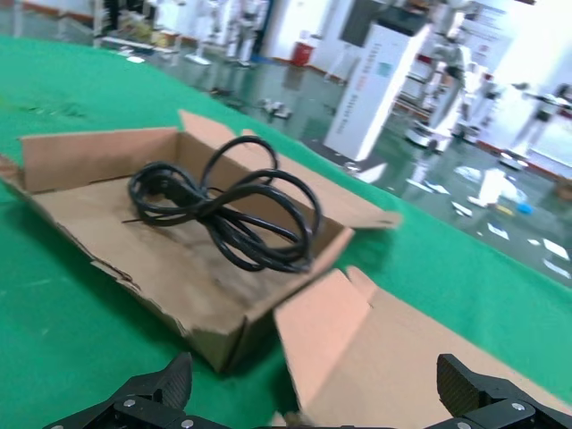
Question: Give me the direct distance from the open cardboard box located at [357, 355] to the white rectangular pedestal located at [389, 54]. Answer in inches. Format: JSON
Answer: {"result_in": 90.7}

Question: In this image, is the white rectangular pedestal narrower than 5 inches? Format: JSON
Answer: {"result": false}

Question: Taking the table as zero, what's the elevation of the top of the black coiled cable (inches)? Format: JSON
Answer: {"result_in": 3.2}

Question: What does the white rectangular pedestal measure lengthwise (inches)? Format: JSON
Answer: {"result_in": 32.8}

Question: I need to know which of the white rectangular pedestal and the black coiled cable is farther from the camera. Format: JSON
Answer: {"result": "white rectangular pedestal"}

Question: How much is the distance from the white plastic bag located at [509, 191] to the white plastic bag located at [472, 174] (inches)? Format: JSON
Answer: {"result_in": 20.4}

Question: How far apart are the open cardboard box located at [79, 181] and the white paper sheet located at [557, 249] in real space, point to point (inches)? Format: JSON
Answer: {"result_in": 159.8}

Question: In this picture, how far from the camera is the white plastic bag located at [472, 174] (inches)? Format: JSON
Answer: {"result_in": 185.2}

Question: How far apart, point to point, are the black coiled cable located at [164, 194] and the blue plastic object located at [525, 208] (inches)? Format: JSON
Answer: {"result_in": 188.7}

